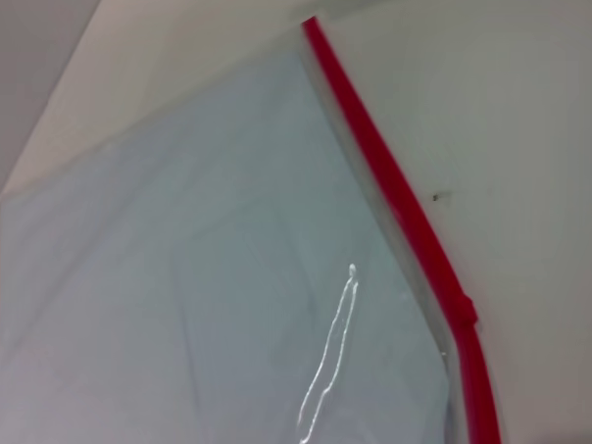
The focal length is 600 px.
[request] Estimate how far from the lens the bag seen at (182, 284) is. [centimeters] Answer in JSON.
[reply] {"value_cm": 30.9}
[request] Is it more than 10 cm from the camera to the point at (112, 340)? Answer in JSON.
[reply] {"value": true}
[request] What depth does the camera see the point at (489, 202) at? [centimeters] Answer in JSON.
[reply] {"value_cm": 24.6}
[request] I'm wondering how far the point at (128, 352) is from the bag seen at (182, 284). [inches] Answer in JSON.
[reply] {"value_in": 1.7}
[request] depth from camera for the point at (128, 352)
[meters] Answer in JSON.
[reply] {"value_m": 0.309}
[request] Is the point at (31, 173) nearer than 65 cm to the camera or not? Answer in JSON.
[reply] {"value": true}
